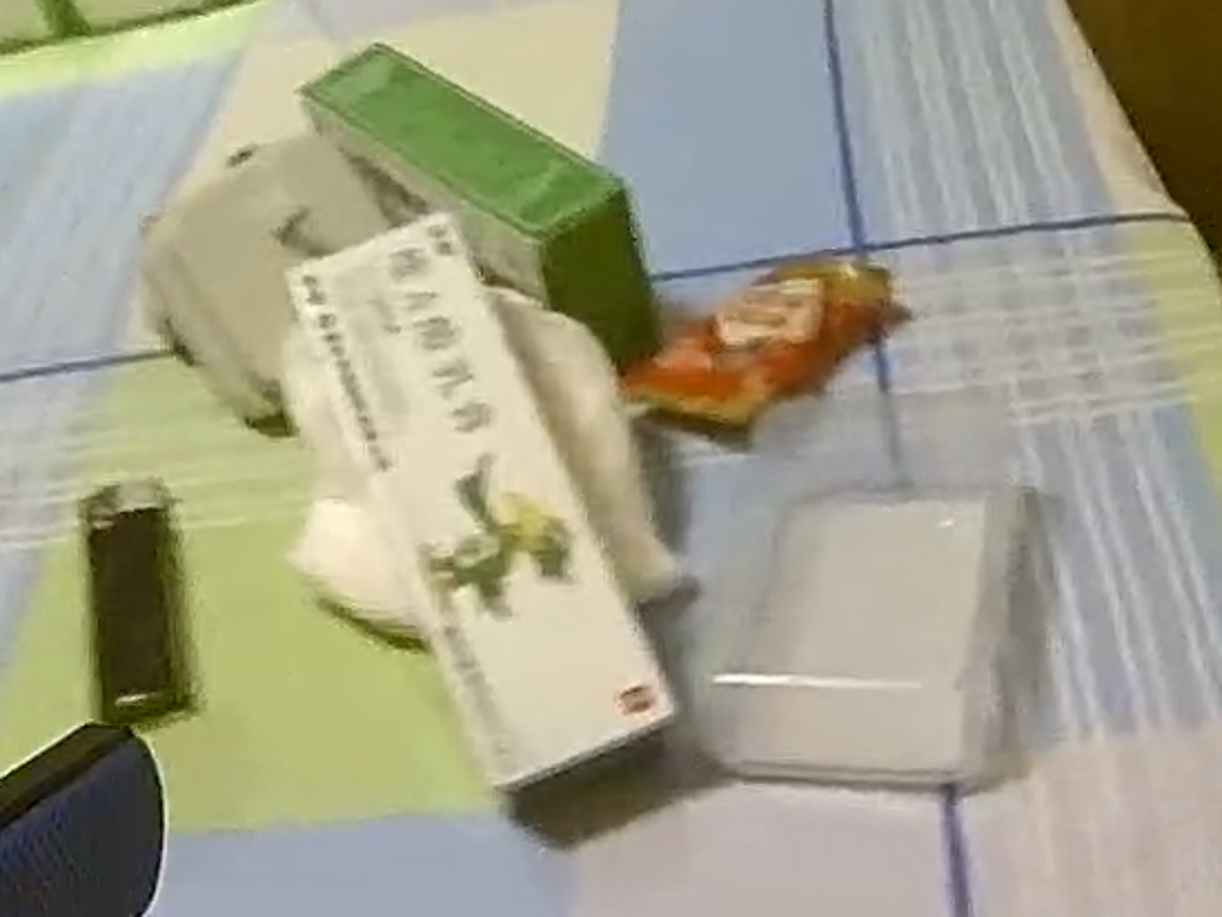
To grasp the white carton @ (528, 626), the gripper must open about 0.039 meters.
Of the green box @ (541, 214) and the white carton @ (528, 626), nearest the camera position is the white carton.
